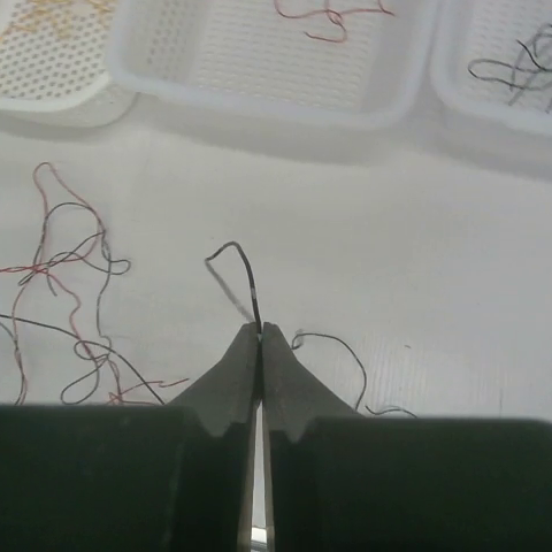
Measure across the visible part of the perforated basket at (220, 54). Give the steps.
Actual span: about 26.1 cm
Edge pixels: (108, 64), (424, 64)
Apparent span = 424 - 108 = 316 px
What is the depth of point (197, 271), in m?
0.448
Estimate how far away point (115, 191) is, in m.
0.473
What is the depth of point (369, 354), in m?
0.417
